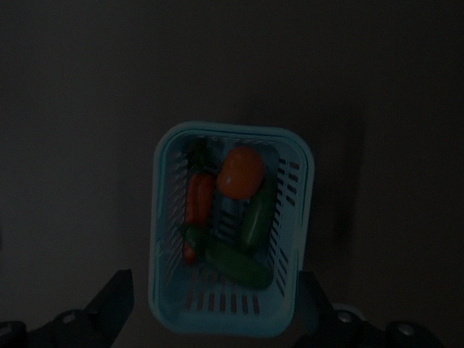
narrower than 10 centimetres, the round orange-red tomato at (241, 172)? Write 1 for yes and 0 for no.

1

